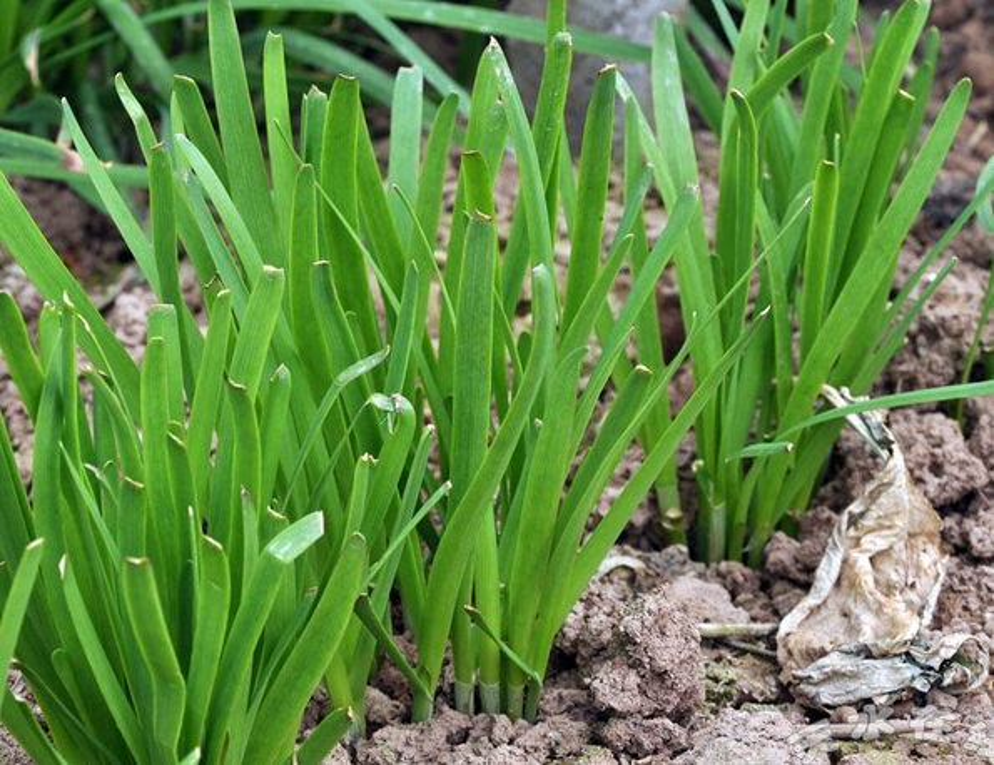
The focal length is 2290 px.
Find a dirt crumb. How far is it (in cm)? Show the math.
Pixel: (652, 663)
Edges: (639, 715), (667, 592)
Size in the image = √((667 − 639)² + (715 − 592)²) = 126 px
Actual size ≈ 3.3 cm
Depth = focal length × actual size ÷ size in the image = 2290 × 3.3 ÷ 126 = 60.0 cm
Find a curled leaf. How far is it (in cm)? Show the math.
Pixel: (877, 598)
Edges: (867, 699), (877, 415)
Size in the image = √((877 − 867)² + (699 − 415)²) = 284 px
Actual size ≈ 7.7 cm
Depth = focal length × actual size ÷ size in the image = 2290 × 7.7 ÷ 284 = 62.1 cm
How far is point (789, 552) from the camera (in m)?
0.661
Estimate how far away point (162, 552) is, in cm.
52.9
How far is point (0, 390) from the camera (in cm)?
76.3
